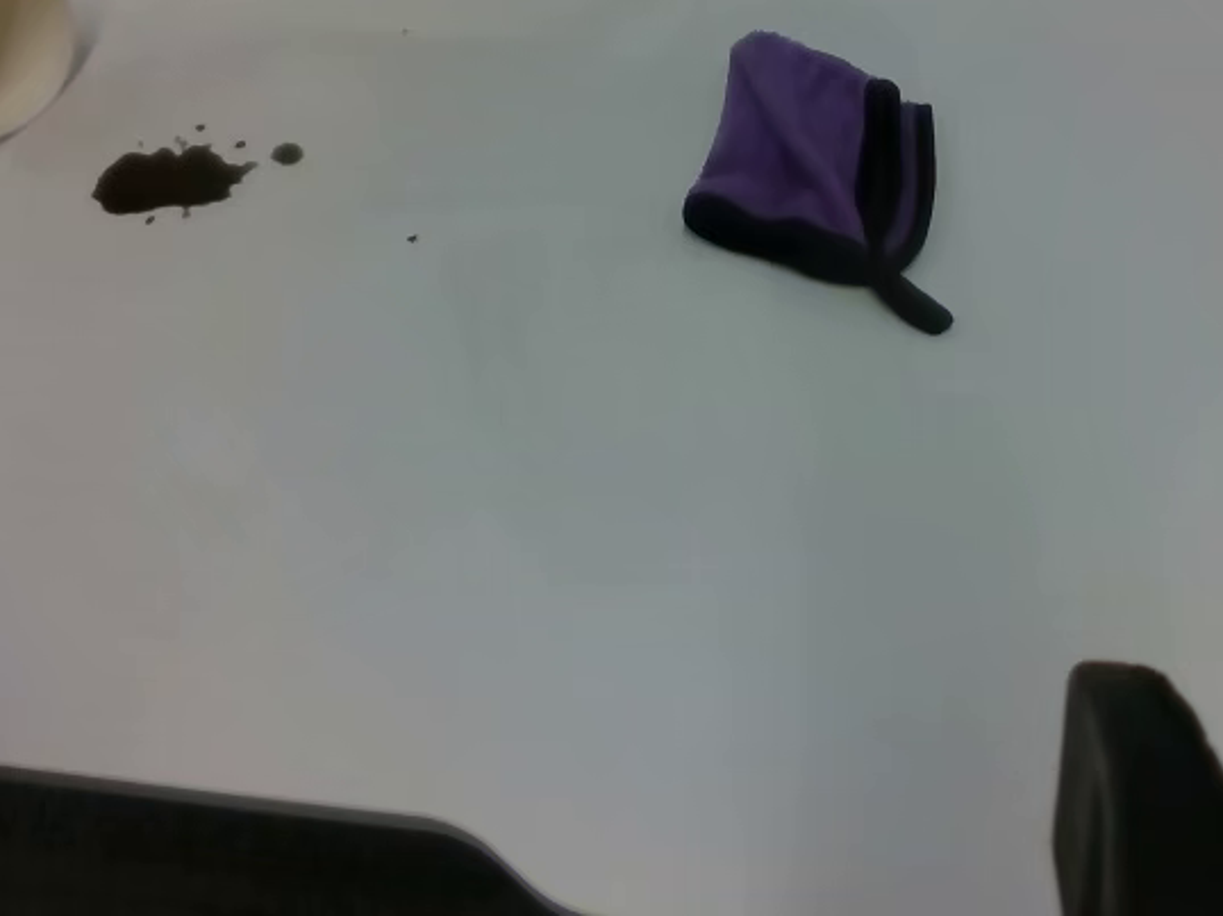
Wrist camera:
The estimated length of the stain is 6.6 cm.
